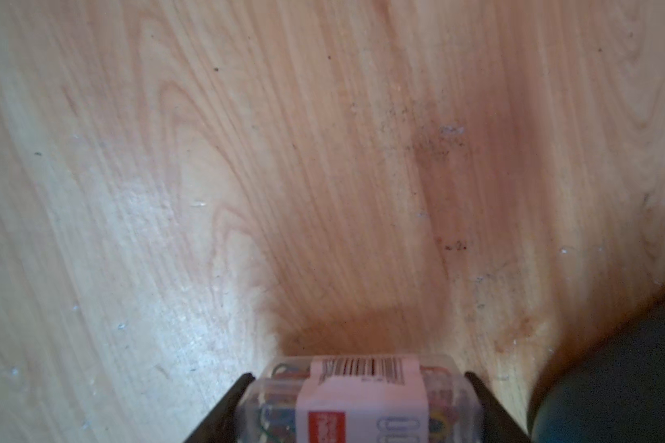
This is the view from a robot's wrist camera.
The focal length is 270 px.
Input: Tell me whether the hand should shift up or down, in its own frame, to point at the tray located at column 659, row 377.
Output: It's down.
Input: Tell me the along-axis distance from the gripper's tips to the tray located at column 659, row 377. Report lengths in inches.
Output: Around 0.8in to go.
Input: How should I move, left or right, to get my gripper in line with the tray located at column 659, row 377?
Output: That's right.
